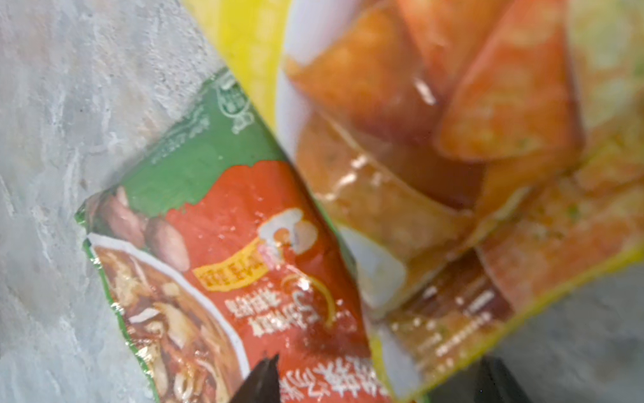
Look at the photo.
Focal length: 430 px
what's the real distance point column 63, row 8 to point column 340, row 346
=> 16.5 centimeters.
Quick check: how far is point column 118, row 314 from point column 195, row 271?
=> 6.0 centimeters.
Is point column 118, row 314 farther from the camera than point column 195, row 271? True or false?
=> True.
What's the distance between point column 9, row 140 and point column 99, row 71?
=> 9.3 centimeters.
Which one's nearer, point column 63, row 8 or point column 340, row 346?
=> Point column 340, row 346.
Tell me if point column 99, row 71 is farther away than point column 9, row 140. True or false?
=> False.
What is the depth value of point column 62, row 162?
=> 20.2 centimeters.
